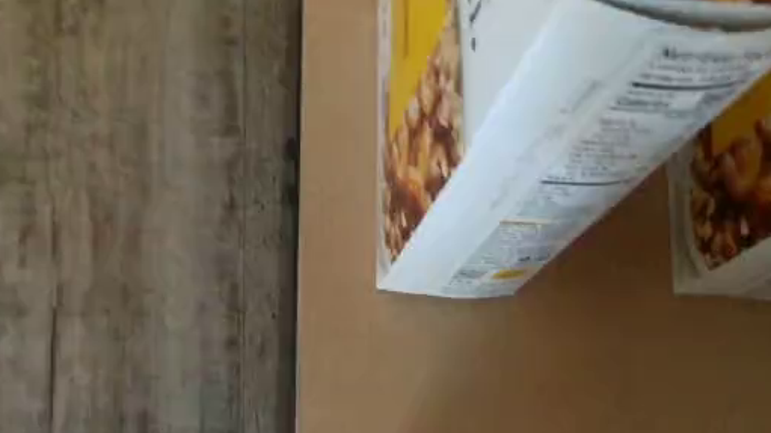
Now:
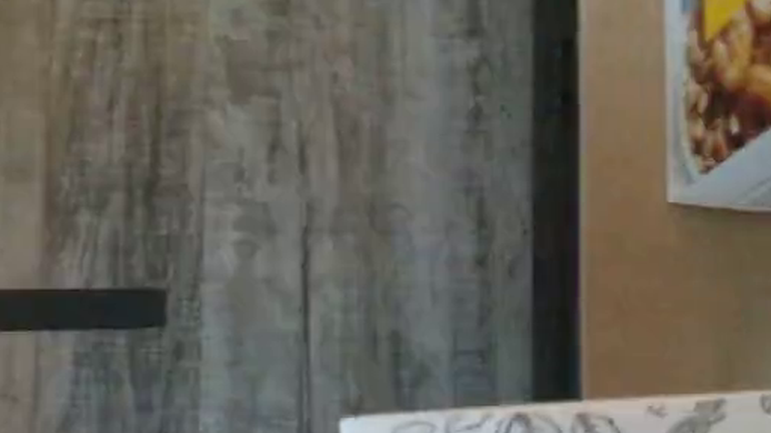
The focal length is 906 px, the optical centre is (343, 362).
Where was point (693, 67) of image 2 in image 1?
[385, 166]
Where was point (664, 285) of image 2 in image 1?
[372, 366]
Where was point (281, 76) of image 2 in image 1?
[37, 165]
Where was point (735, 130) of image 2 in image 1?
[401, 220]
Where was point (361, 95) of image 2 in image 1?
[117, 185]
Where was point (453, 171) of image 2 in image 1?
[206, 258]
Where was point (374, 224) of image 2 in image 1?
[126, 307]
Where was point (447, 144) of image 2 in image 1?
[201, 233]
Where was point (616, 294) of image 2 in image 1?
[327, 374]
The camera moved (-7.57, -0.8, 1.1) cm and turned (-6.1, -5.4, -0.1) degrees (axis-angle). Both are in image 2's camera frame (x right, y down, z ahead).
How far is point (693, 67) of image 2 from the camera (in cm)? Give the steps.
In image 1: (385, 166)
Lens distortion: small
With the camera's turn undone = (385, 166) rotated by (6.1, 5.4, 0.1) degrees = (474, 60)
Parallax in x = 474 - 693 = -219 px
Pixels from centre = 474 - 343 = 131 px
Depth = (focal length * move right - pixels from centre * move ahead) / parallax = (906 * (-7.57) - 131 * 1.1) / (-219) = (-6858.42 - 144.1) / (-219) = -7002.52 / (-219) = 32.0 cm
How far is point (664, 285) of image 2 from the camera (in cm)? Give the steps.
In image 1: (372, 366)
Lens distortion: small
With the camera's turn undone = (372, 366) rotated by (6.1, 5.4, 0.1) degrees = (459, 269)
Parallax in x = 459 - 664 = -205 px
Pixels from centre = 459 - 343 = 116 px
Depth = (focal length * move right - pixels from centre * move ahead) / parallax = (906 * (-7.57) - 116 * 1.1) / (-205) = (-6858.42 - 127.6) / (-205) = -6986.02 / (-205) = 34.1 cm
